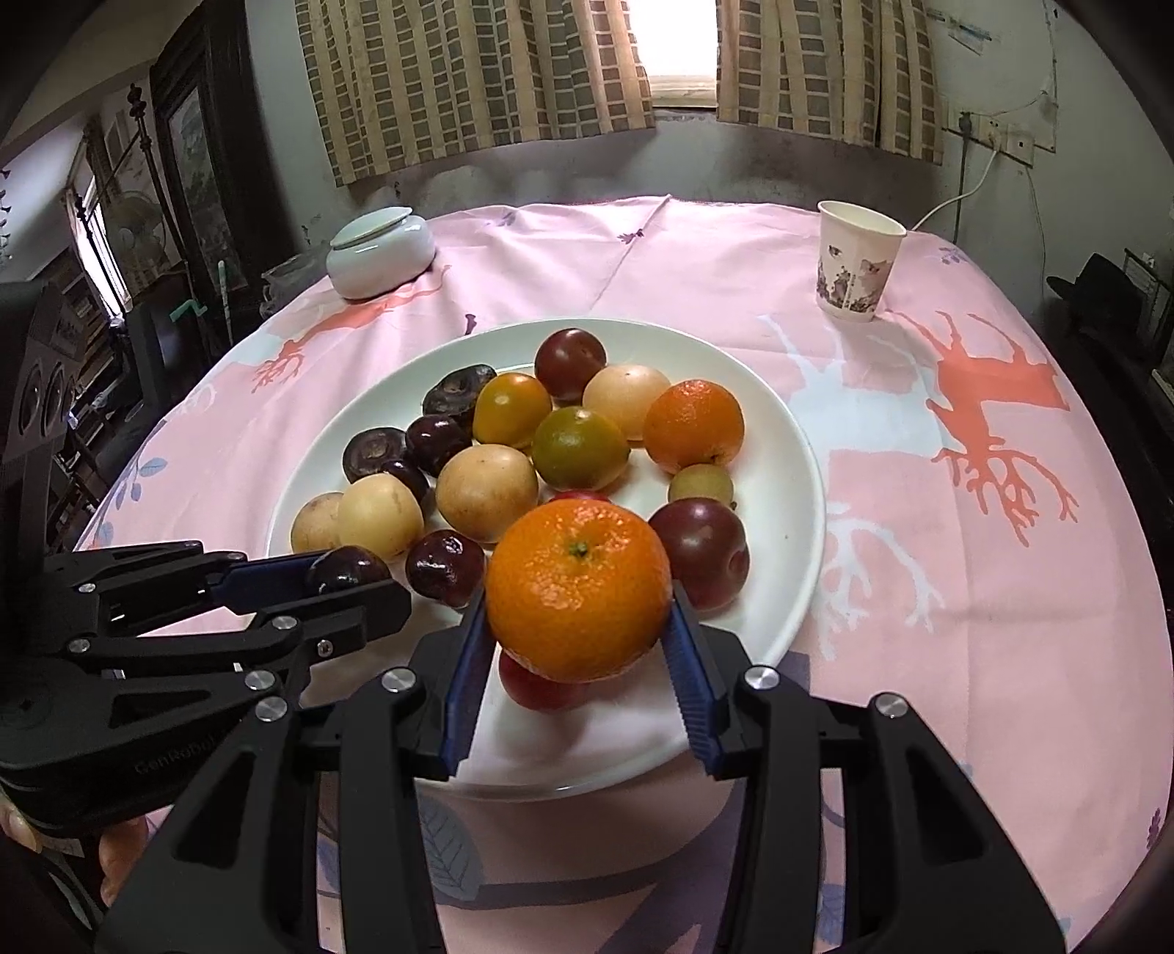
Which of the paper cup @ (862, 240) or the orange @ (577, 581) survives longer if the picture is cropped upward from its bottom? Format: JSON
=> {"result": "the paper cup"}
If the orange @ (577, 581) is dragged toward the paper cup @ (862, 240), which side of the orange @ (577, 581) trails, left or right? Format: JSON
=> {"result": "left"}
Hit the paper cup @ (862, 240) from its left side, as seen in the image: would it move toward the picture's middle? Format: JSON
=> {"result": "no"}
